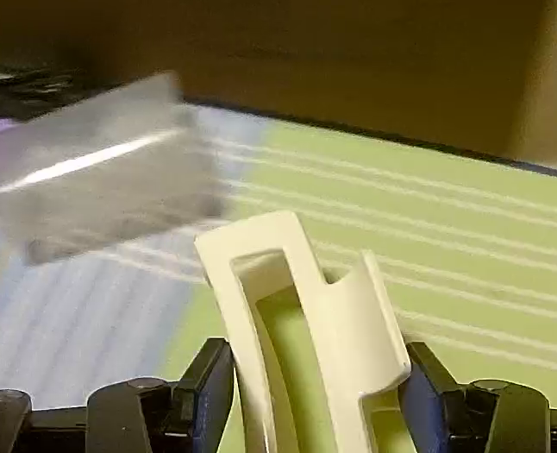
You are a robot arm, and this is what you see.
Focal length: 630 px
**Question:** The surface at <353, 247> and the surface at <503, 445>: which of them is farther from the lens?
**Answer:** the surface at <353, 247>

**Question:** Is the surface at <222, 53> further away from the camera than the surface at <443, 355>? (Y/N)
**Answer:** Y

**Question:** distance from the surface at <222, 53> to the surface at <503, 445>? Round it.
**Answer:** 18 centimetres

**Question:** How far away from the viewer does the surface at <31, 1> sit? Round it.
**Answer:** 23 centimetres

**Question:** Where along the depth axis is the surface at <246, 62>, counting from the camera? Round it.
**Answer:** 22 centimetres

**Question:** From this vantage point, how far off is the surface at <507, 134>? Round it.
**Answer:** 21 centimetres

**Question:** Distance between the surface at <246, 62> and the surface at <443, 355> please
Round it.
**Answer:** 12 centimetres

